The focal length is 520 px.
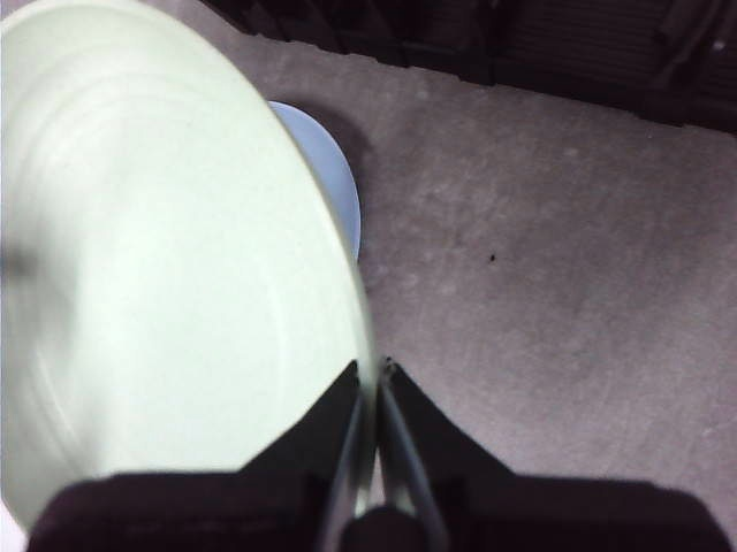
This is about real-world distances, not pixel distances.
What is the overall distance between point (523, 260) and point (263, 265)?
0.679 ft

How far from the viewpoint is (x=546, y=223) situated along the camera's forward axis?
0.315m

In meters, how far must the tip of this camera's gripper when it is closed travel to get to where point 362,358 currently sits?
0.014

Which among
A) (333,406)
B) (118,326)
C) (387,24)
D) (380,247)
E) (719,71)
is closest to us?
(333,406)

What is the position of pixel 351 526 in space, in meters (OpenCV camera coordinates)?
(-0.003, 0.034, 0.070)

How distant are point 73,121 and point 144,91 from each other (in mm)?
34

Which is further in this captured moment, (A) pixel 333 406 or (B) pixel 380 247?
(B) pixel 380 247

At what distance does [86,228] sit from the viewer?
0.184 m

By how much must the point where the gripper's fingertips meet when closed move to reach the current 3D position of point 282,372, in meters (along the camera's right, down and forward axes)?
(-0.028, 0.003, 0.022)

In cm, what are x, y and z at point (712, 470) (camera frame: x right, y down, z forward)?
(17.5, 10.3, 27.2)

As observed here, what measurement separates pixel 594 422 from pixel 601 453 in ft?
0.056

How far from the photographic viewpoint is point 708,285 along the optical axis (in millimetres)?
278

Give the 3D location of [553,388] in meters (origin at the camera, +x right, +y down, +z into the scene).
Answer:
(0.103, 0.067, 0.307)

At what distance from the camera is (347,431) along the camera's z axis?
0.093 m

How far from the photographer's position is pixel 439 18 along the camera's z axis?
0.345 meters

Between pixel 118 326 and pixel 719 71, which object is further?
pixel 719 71

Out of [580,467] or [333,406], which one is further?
[580,467]

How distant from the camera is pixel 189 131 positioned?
0.155 metres

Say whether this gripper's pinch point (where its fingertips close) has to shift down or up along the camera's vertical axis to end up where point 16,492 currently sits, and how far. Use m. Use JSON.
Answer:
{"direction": "down", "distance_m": 0.056}

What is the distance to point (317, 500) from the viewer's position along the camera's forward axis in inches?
2.63

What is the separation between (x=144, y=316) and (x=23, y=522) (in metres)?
0.094

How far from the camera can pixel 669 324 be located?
28.5 cm

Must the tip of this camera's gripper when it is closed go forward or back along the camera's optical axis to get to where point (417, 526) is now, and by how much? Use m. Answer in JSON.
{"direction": "back", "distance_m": 0.063}

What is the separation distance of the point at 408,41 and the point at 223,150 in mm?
230

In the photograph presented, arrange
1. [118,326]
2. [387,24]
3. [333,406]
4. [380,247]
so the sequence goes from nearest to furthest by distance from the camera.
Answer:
[333,406] → [118,326] → [387,24] → [380,247]

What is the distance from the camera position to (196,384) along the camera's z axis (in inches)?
6.78

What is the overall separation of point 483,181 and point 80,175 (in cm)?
23.1
